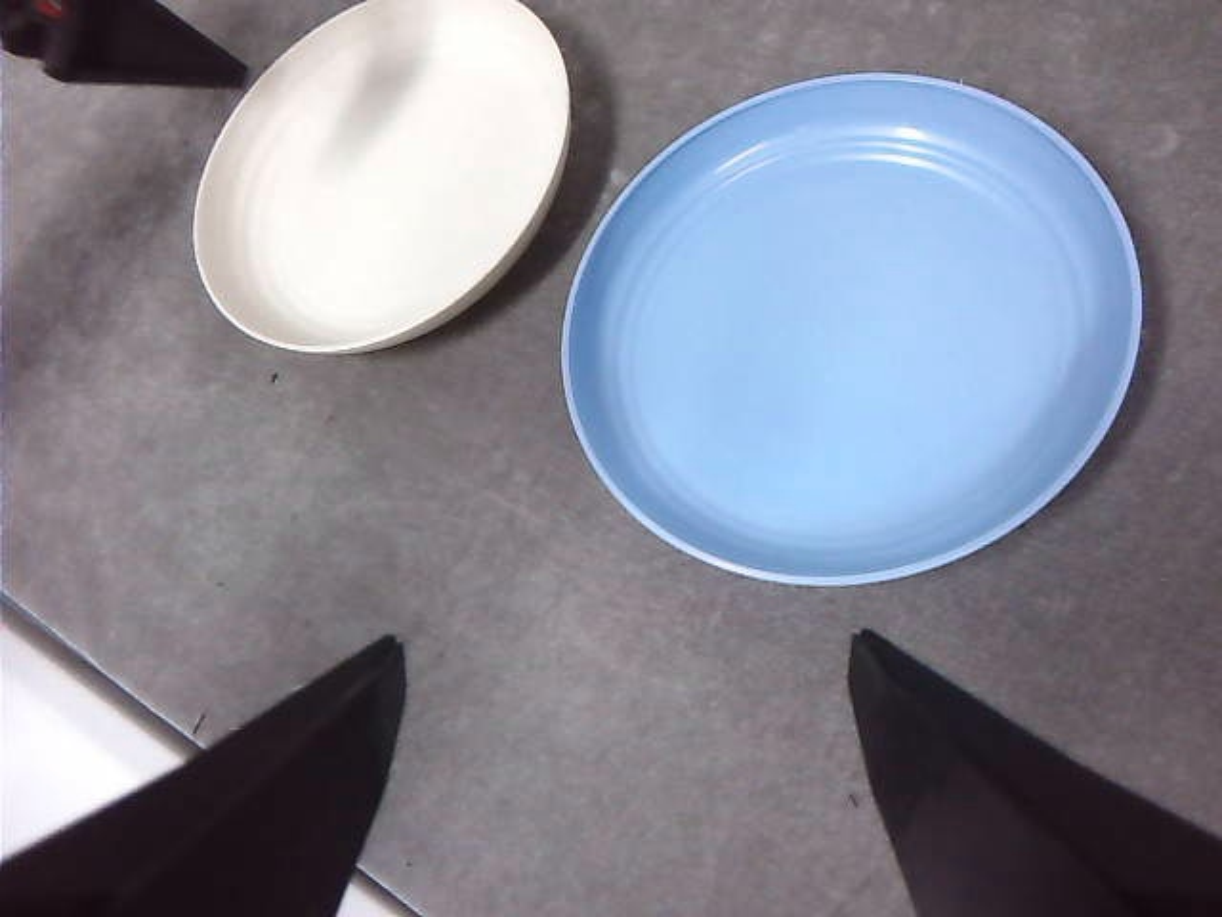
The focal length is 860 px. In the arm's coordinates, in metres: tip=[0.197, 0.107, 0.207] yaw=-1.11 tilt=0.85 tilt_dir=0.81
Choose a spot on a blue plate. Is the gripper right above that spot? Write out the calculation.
Blue plate: at (850, 325)
Going straight down, the gripper lands at: (829, 763)
Gap right in the picture: about 0.024 m
Gap up in the picture: about 0.154 m
Picture right, in the arm's axes = (cos(yaw), sin(yaw)) = (cos(-1.11), sin(-1.11)) = (0.445, -0.896)
Picture up, in the arm's axes = (-sin(yaw), cos(yaw)) = (0.896, 0.445)
Move = gap right * picture right + gap up * picture up = 0.024 * (0.445, -0.896) + 0.154 * (0.896, 0.445) = (0.149, 0.047) m
New position = tip + move = (0.197, 0.107) + (0.149, 0.047) = (0.346, 0.154) m
Length of the move = sqrt(0.149^2 + 0.047^2) = 0.156 m
Lined up (within 0.02 m)? 0.156 >= 0.02, so no
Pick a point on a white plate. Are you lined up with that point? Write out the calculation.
White plate: at (382, 172)
Going straight down, the gripper lands at: (829, 763)
Gap right in the picture: about -0.191 m
Gap up in the picture: about 0.279 m
Picture right, in the arm's axes = (cos(yaw), sin(yaw)) = (cos(-1.11), sin(-1.11)) = (0.445, -0.896)
Picture up, in the arm's axes = (-sin(yaw), cos(yaw)) = (0.896, 0.445)
Move = gap right * picture right + gap up * picture up = -0.191 * (0.445, -0.896) + 0.279 * (0.896, 0.445) = (0.165, 0.295) m
New position = tip + move = (0.197, 0.107) + (0.165, 0.295) = (0.362, 0.402) m
Length of the move = sqrt(0.165^2 + 0.295^2) = 0.338 m
Lined up (within 0.02 m)? 0.338 >= 0.02, so no
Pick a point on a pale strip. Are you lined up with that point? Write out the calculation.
Pale strip: at (58, 746)
Going straight down, the gripper lands at: (829, 763)
Gap right in the picture: about -0.331 m
Gap up in the picture: about 0.011 m
Picture right, in the arm's axes = (cos(yaw), sin(yaw)) = (cos(-1.11), sin(-1.11)) = (0.445, -0.896)
Picture up, in the arm's axes = (-sin(yaw), cos(yaw)) = (0.896, 0.445)
Move = gap right * picture right + gap up * picture up = -0.331 * (0.445, -0.896) + 0.011 * (0.896, 0.445) = (-0.137, 0.301) m
New position = tip + move = (0.197, 0.107) + (-0.137, 0.301) = (0.060, 0.408) m
Length of the move = sqrt((-0.137)^2 + 0.301^2) = 0.331 m
Lined up (within 0.02 m)? 0.331 >= 0.02, so no
